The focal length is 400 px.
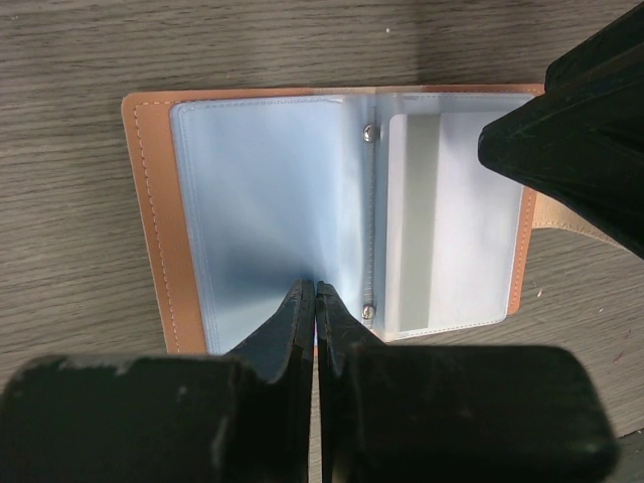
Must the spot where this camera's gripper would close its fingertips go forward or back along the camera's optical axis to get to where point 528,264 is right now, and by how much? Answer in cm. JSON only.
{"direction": "forward", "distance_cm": 4.1}

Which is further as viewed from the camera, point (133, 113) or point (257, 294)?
point (257, 294)

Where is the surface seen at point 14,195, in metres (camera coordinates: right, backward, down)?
(-0.094, -0.119, -0.015)

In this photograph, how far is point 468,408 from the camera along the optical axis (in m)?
0.031

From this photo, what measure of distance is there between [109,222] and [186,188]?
0.029m

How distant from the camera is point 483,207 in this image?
0.517ft

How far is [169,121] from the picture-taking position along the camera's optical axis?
120mm

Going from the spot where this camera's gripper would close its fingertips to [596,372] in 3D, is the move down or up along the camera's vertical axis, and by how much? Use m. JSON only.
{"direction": "down", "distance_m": 0.059}

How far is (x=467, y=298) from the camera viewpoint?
170 millimetres

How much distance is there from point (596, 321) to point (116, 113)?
252mm

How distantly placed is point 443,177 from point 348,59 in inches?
2.14

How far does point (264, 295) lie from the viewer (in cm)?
14.6

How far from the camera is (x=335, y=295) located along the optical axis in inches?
5.02

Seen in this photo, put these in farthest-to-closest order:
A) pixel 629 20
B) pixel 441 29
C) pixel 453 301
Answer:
1. pixel 453 301
2. pixel 441 29
3. pixel 629 20

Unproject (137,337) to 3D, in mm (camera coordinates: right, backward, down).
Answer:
(-68, -144, 34)

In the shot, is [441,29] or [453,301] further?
[453,301]

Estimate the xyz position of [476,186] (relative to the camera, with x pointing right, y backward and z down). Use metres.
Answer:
(0.060, -0.153, -0.022)

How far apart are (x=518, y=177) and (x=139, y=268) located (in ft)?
0.418

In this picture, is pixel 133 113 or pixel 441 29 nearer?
pixel 133 113

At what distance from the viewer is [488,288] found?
172mm

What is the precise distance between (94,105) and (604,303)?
0.256 m

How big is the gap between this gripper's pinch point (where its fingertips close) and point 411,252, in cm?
4.1

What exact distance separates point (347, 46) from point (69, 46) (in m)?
0.085

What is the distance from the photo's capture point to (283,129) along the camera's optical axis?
0.129m

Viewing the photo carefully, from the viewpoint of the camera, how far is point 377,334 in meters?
0.166

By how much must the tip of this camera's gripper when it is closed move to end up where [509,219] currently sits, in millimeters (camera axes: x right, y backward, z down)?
(81, -15, -28)

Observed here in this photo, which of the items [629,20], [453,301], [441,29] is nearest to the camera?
[629,20]
